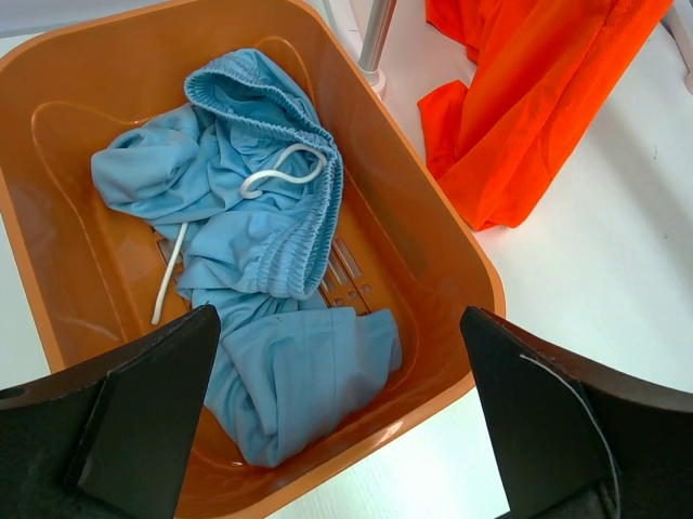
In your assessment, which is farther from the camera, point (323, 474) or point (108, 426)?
point (323, 474)

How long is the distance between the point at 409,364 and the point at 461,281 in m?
0.122

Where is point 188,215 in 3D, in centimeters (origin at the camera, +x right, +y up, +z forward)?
(-15.0, 4.5, 39.6)

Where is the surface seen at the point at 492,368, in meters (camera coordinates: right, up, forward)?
(0.042, -0.031, 0.124)

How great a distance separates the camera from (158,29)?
1.171 feet

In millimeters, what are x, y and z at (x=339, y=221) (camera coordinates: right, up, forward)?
(-9, 46, 456)

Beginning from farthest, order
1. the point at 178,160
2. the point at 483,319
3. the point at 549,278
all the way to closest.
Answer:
1. the point at 549,278
2. the point at 178,160
3. the point at 483,319

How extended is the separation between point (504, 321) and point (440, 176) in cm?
39.8

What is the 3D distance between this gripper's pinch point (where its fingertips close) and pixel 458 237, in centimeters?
18.2

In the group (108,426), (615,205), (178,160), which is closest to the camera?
(108,426)

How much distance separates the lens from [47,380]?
0.273ft

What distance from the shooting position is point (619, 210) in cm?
52.7

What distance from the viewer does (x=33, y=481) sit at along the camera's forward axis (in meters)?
0.064

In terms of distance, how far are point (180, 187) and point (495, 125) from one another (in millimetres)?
295

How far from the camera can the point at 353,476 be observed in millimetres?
382

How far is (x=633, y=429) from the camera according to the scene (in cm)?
6.3

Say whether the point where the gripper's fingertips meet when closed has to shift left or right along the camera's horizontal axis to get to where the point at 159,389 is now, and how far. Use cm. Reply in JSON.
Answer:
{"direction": "left", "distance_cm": 4.4}

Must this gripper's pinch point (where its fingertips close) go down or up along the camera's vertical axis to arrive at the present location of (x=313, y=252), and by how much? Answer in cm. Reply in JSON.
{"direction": "up", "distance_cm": 2.9}

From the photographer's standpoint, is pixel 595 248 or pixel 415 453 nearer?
pixel 415 453

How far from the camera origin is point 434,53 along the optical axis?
0.592 metres

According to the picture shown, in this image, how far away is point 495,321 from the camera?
4.94 inches

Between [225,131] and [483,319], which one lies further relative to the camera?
[225,131]

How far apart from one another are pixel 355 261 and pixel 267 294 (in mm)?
106

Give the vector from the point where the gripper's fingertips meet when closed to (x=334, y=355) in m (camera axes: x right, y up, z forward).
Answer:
(-0.010, -0.057, 0.203)

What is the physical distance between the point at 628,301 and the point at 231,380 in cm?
44.2

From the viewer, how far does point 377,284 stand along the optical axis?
1.426 feet
